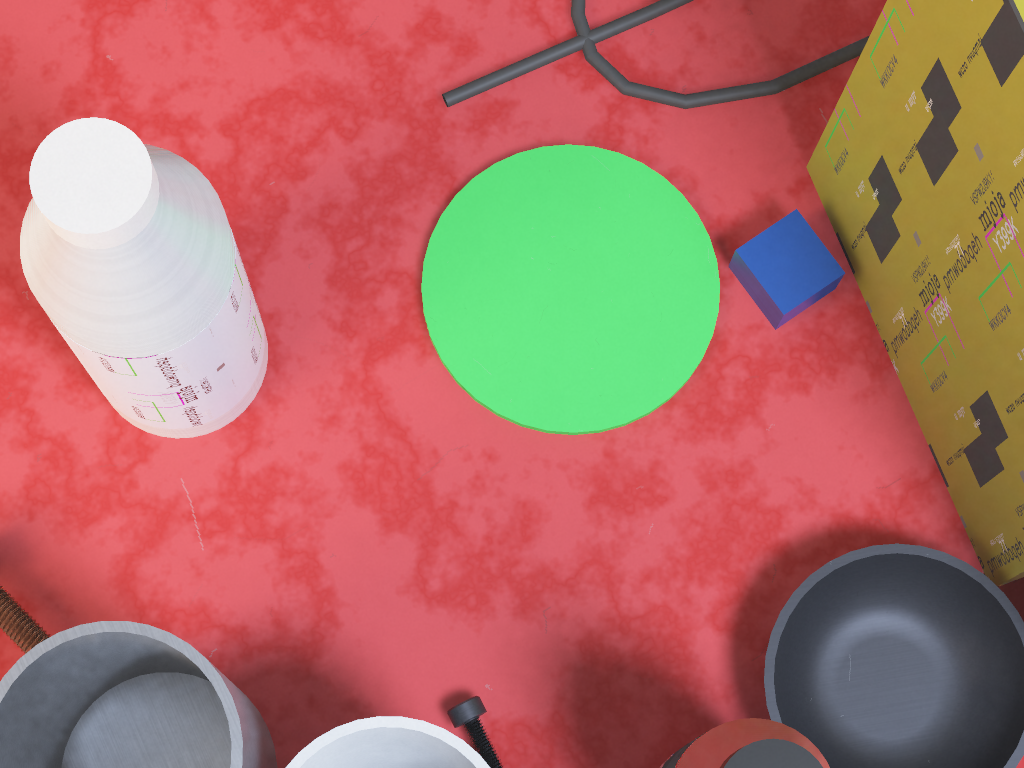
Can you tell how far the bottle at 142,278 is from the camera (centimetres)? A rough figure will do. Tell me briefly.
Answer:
That's 56 centimetres.
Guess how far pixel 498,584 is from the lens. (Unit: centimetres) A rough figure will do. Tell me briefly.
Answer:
The depth is 69 centimetres.
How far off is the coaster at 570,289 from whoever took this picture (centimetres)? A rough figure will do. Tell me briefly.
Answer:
I'd estimate 71 centimetres.
